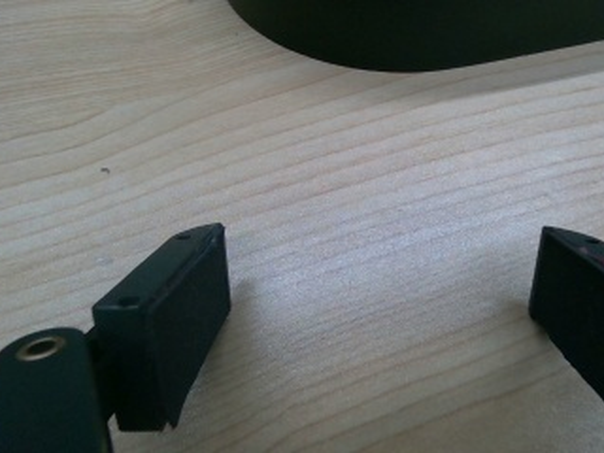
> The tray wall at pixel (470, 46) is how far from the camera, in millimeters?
137 mm, roughly.
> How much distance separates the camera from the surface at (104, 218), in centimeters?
Close to 12.5 cm.
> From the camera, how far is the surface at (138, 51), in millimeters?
It's 158 mm away.
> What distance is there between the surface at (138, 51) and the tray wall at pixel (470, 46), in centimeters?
roughly 12.1 cm
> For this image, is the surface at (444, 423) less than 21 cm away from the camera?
yes
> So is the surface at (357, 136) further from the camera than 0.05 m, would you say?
yes
